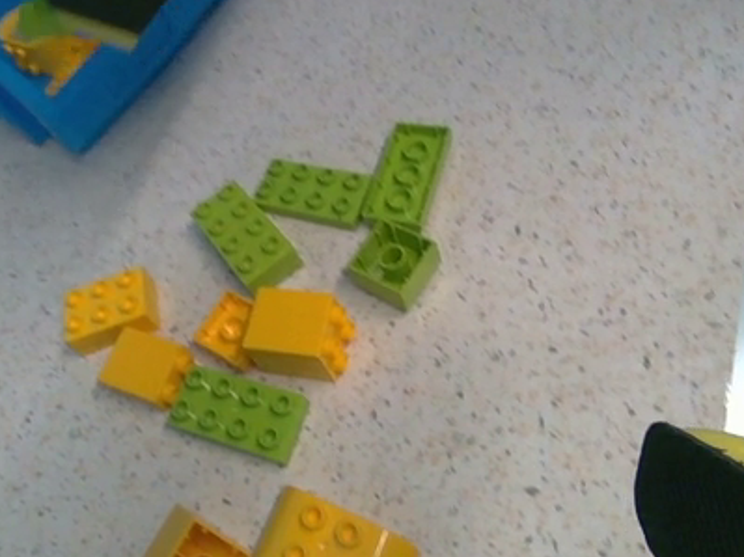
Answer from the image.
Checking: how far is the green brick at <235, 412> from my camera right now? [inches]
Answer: approximately 13.4 inches
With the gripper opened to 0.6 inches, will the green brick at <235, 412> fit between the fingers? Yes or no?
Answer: no
